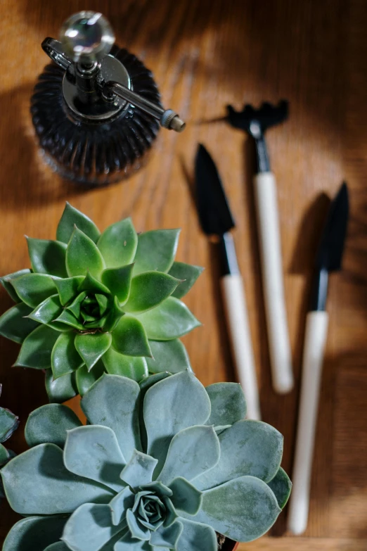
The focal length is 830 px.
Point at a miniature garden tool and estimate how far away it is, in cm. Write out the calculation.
Location: (316, 355)
Edge pixels: (294, 533), (344, 184)
Size in pixels = sqrt((344 - 294)^2 + (533 - 184)^2) = 353 px
Real size ≈ 19.9 cm
Distance from the camera = focal length * real size / size in pixels = 830 * 19.9 / 353 = 46.8 cm
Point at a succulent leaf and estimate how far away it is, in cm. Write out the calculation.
Location: (178, 407)
Edge pixels: (148, 453), (194, 376)
Size in pixels = sqrt((194 - 148)^2 + (453 - 376)^2) = 90 px
Real size ≈ 3.8 cm
Distance from the camera = focal length * real size / size in pixels = 830 * 3.8 / 90 = 35.0 cm
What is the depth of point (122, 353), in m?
0.38
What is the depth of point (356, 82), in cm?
49.4
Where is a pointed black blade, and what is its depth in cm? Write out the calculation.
Location: (211, 195)
Edge pixels: (200, 143), (219, 234)
Size in pixels = sqrt((219 - 200)^2 + (234 - 143)^2) = 93 px
Real size ≈ 5.4 cm
Distance from the camera = focal length * real size / size in pixels = 830 * 5.4 / 93 = 48.2 cm
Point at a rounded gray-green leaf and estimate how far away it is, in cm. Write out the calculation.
Location: (245, 454)
Edge pixels: (195, 485), (280, 433)
Size in pixels = sqrt((280 - 195)^2 + (485 - 433)^2) = 100 px
Real size ≈ 4.3 cm
Distance from the camera = focal length * real size / size in pixels = 830 * 4.3 / 100 = 35.7 cm
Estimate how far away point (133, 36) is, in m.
0.49
